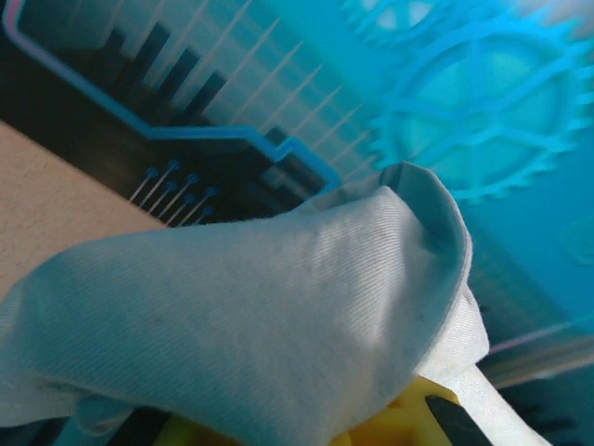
| further back: the surface at (502, 340) or the surface at (535, 69) | the surface at (502, 340) |
| the surface at (78, 145) vs the surface at (529, 119) farther | the surface at (78, 145) |
| the surface at (502, 340) to the surface at (535, 69) straight line | 0.617 metres |
| lens-to-surface at (21, 24) distance | 0.450 metres |
| estimated depth of the surface at (452, 37) | 0.424 metres |
| the surface at (452, 37) distance from the surface at (529, 119) | 0.162 metres |
| the surface at (56, 54) range from camera | 0.471 metres |
| straight-line distance the surface at (56, 54) to the surface at (78, 145) | 0.136 metres |
